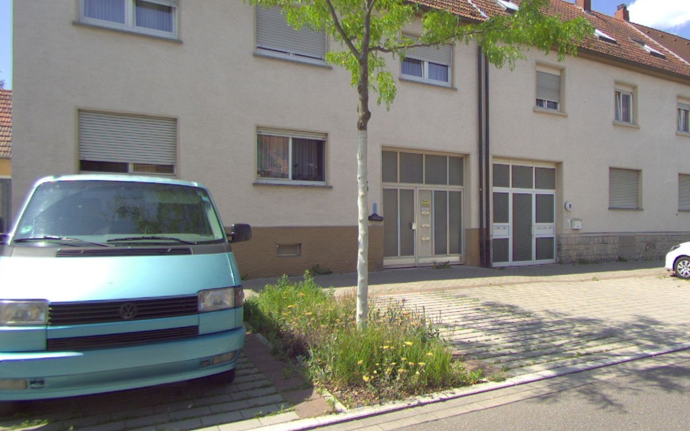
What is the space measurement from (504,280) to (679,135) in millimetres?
13820

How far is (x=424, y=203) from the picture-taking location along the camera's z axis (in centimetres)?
1358

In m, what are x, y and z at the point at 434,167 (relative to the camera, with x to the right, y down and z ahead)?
(2.61, -1.35, 13.85)

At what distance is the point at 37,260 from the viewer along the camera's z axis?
376 cm

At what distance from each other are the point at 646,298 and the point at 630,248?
395 inches

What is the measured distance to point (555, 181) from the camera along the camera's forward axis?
52.0 feet

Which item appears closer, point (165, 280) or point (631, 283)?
point (165, 280)

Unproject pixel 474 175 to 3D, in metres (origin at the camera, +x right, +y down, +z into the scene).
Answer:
(3.88, -1.13, 14.11)

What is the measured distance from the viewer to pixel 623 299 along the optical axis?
853 cm

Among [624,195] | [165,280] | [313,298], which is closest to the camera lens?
[165,280]

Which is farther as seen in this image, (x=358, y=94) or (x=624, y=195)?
(x=624, y=195)

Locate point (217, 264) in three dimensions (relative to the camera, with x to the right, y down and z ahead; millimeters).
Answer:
(-1073, 401, 4241)

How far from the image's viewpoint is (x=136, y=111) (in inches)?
406

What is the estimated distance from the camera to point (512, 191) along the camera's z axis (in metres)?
15.2

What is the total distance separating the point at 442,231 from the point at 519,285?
13.0 feet

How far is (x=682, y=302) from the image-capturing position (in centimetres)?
846

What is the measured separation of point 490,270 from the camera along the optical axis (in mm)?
12479

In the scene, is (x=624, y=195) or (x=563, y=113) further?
(x=624, y=195)

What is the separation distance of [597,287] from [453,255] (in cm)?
473

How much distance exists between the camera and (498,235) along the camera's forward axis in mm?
14952

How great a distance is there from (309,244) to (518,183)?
758cm

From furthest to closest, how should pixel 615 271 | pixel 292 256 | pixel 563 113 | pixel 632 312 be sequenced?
pixel 563 113, pixel 615 271, pixel 292 256, pixel 632 312

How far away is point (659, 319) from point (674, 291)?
135 inches
